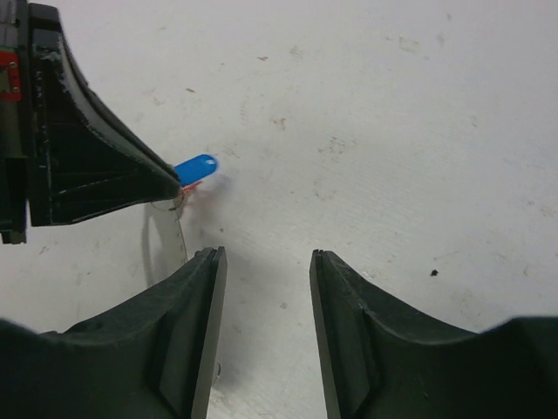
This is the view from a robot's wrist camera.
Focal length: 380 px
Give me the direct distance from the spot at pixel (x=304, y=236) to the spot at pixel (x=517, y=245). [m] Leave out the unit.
0.172
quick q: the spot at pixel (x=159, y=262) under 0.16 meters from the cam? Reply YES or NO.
NO
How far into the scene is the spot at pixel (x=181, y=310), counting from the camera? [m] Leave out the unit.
0.089
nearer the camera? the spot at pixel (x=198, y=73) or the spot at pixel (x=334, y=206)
spot at pixel (x=334, y=206)
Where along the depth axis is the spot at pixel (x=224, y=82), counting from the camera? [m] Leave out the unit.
0.437
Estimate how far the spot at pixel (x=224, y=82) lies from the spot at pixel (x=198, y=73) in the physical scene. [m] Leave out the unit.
0.040
